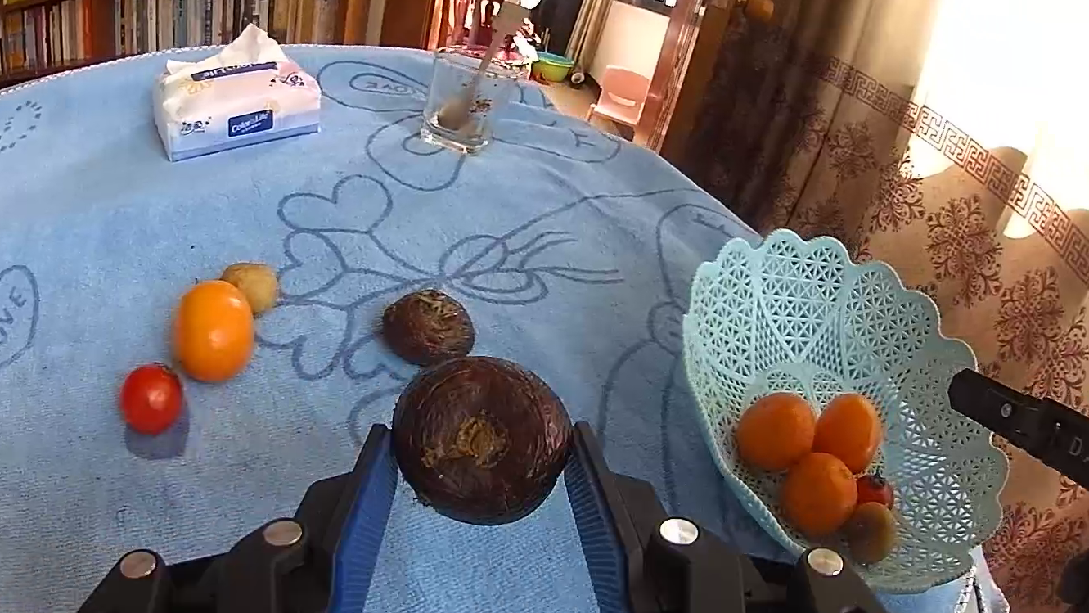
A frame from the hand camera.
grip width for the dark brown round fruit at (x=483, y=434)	4.0cm.
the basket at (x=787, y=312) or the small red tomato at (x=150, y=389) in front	The small red tomato.
